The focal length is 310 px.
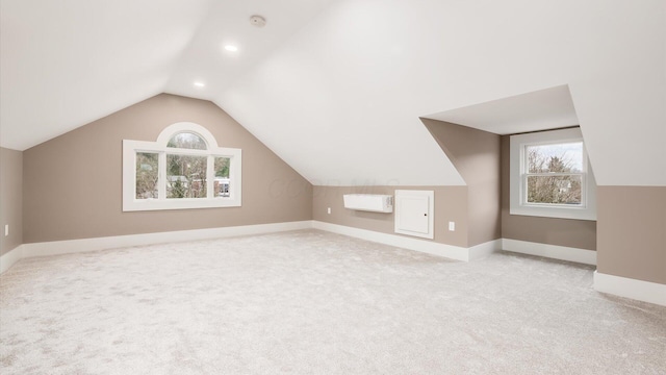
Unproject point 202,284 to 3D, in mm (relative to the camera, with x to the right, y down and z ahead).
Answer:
(-1297, 966, 3070)

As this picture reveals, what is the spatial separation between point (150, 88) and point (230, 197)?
2.29 metres

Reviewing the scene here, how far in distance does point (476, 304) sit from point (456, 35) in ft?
7.20

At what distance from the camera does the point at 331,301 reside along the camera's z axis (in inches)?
105

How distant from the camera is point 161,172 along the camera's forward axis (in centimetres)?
525

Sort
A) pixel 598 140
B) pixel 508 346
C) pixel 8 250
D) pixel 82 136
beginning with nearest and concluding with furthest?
pixel 508 346 → pixel 598 140 → pixel 8 250 → pixel 82 136

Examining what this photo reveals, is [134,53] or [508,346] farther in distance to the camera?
[134,53]

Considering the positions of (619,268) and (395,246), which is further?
(395,246)

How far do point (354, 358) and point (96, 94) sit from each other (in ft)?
12.4

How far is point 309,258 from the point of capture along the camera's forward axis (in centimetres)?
414

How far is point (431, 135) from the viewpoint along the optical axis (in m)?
3.70

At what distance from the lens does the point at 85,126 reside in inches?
181

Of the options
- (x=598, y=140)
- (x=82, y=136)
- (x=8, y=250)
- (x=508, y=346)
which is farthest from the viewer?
(x=82, y=136)

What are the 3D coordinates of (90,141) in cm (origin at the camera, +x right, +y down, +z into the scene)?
(-363, -69, 461)

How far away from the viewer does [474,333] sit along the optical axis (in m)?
2.10

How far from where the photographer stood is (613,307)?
256 centimetres

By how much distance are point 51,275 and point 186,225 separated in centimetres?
217

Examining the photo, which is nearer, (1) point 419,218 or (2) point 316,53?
(2) point 316,53

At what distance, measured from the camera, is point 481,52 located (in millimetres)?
2469

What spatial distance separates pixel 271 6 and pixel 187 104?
3457 mm

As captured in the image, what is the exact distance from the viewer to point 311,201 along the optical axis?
7.04 meters

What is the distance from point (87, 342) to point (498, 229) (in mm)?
4997

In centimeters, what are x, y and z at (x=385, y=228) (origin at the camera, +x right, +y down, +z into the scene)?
(89, 70, 525)
